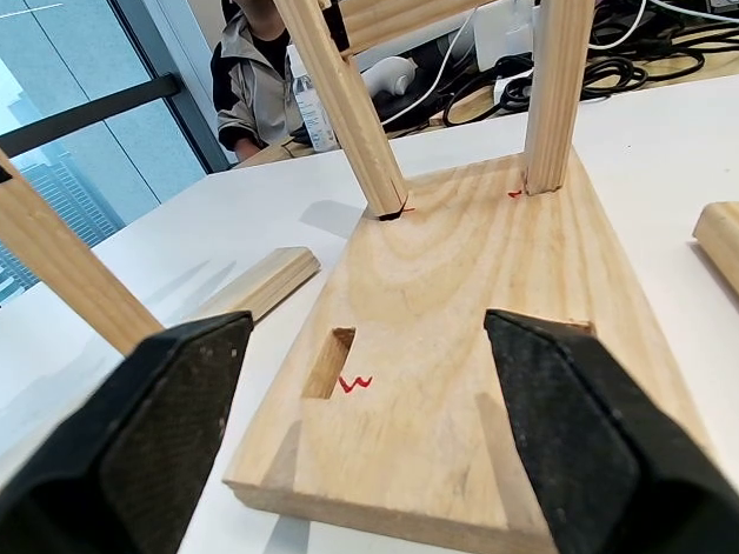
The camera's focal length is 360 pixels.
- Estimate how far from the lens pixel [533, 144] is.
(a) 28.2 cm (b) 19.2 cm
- b
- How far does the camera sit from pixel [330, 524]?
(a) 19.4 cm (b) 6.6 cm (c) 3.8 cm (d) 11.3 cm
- d
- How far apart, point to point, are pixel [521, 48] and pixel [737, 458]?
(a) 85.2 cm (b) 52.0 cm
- b
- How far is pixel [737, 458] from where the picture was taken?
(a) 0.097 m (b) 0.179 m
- a
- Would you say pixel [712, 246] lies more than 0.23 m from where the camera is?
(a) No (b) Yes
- a
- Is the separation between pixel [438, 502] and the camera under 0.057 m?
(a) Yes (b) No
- b
